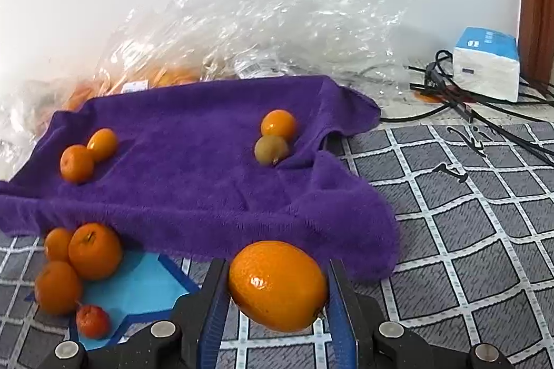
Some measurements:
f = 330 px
- distance camera to the large orange located at x=277, y=284: 101mm
- distance camera to the dull yellow-brown round fruit located at x=271, y=149: 264mm
- distance camera to the purple towel located at x=184, y=185: 273mm
- distance camera to the oval orange fruit located at x=277, y=122: 284mm
- the large orange located at x=277, y=284 width estimate: 35mm
